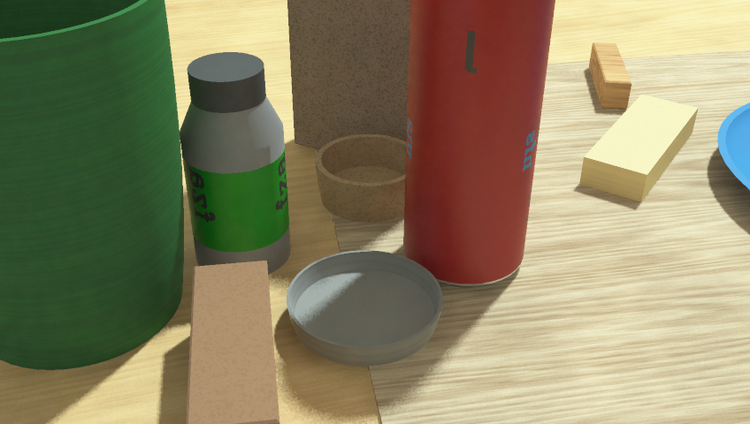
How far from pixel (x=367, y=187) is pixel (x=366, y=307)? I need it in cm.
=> approximately 6.7 cm
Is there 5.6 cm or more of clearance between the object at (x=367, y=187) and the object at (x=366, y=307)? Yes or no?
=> no
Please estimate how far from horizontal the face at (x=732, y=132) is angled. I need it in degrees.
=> approximately 36 degrees
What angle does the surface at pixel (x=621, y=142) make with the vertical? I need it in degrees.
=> approximately 90 degrees
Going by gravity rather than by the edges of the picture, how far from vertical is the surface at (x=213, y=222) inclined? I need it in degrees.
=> approximately 0 degrees
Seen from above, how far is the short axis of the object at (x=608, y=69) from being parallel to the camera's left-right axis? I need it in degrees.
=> approximately 5 degrees
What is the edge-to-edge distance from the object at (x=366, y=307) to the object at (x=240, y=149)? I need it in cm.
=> approximately 2.1 cm
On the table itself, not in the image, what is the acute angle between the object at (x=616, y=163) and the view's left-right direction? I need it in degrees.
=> approximately 57 degrees
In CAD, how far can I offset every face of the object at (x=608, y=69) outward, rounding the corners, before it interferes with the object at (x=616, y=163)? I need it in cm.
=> approximately 1.2 cm
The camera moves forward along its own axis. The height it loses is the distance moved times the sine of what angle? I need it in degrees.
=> approximately 33 degrees
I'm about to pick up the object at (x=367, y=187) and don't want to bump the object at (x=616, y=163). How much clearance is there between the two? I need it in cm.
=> approximately 8.3 cm
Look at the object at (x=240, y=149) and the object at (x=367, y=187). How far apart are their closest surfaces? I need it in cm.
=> approximately 2.5 cm
